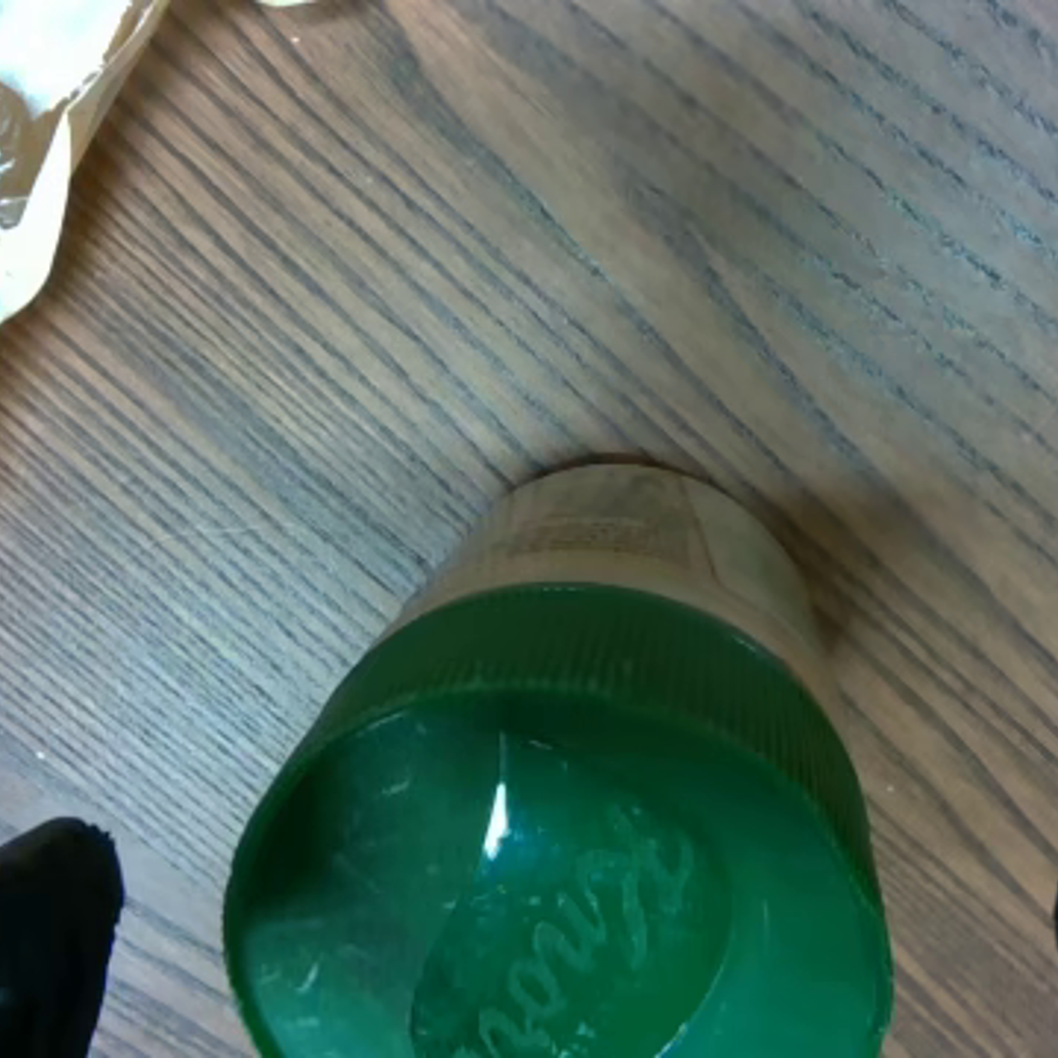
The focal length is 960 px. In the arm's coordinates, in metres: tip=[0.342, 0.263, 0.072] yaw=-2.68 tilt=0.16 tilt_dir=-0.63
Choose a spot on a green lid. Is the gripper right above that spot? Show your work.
Green lid: at (551, 871)
Going straight down, the gripper lands at: (603, 875)
Offset right in the image ≈ -0.004 m
Offset up in the image ≈ 0.004 m
Image right, in the arm's axes = (cos(yaw), sin(yaw)) = (cos(-2.68), sin(-2.68)) = (-0.895, -0.445)
Image up, in the arm's axes = (-sin(yaw), cos(yaw)) = (0.445, -0.895)
Move = offset right * image right + offset up * image up = -0.004 * (-0.895, -0.445) + 0.004 * (0.445, -0.895) = (0.005, -0.002) m
Target = tip + move = (0.342, 0.263) + (0.005, -0.002) = (0.347, 0.261) m
Distance to move = sqrt(0.005^2 + (-0.002)^2) = 0.005 m
Lined up (within 0.02 m)? 0.005 < 0.02, so yes
